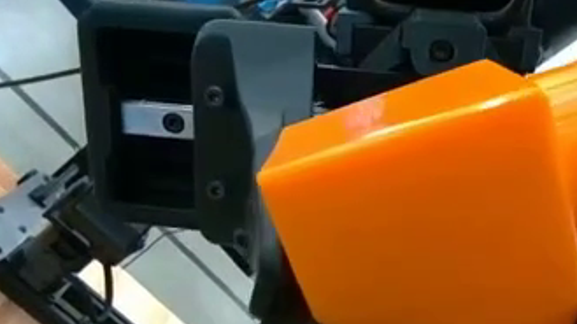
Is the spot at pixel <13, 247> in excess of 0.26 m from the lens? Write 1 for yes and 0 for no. 1
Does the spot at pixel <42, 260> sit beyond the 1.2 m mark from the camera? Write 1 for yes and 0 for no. 0
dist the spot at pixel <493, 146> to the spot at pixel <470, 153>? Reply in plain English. Roughly 0.003 m.
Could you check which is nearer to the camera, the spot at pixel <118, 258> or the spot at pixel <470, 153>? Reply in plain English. The spot at pixel <470, 153>, it seems.
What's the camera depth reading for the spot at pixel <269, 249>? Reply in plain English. Depth: 0.089 m.
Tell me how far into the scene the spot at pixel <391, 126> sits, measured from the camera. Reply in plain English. 0.069 m or so.
